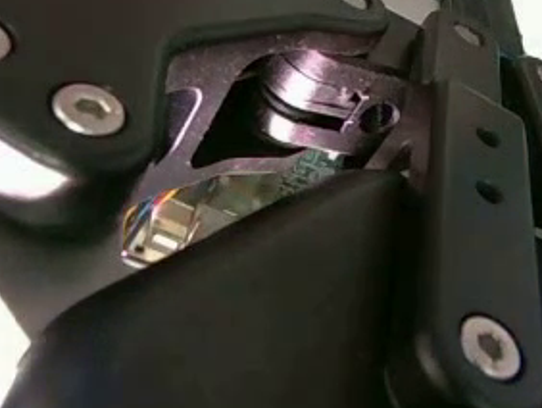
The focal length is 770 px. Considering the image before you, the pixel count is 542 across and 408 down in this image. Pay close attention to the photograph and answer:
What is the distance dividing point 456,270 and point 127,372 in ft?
0.10

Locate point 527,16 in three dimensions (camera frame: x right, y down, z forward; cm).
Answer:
(7.4, -5.4, 20.9)

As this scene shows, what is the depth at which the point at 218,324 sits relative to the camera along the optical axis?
0.07m

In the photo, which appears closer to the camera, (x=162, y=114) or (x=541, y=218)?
(x=162, y=114)

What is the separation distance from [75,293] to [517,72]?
86mm

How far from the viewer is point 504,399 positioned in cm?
6.5

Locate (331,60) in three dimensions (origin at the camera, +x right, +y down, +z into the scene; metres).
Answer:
(0.009, -0.022, 0.114)

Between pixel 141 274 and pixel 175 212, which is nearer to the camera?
pixel 141 274

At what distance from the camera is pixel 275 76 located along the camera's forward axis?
117mm

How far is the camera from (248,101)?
4.69 inches

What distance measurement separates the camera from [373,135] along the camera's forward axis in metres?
0.12

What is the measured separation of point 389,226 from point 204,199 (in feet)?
0.62

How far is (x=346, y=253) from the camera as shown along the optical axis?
0.270 ft

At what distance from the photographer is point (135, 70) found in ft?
0.28

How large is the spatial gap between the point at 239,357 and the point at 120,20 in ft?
0.14

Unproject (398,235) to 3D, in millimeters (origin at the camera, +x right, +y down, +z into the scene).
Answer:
(15, 4, 87)

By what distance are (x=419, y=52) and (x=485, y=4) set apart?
0.03 m

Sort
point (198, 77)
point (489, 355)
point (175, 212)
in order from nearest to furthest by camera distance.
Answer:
point (489, 355), point (198, 77), point (175, 212)

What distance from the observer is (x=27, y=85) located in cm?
7.8

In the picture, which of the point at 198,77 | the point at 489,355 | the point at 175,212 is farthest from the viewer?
the point at 175,212

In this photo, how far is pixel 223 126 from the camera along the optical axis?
11.8 cm

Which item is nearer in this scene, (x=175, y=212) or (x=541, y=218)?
(x=541, y=218)

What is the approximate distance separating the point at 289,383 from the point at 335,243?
19 millimetres
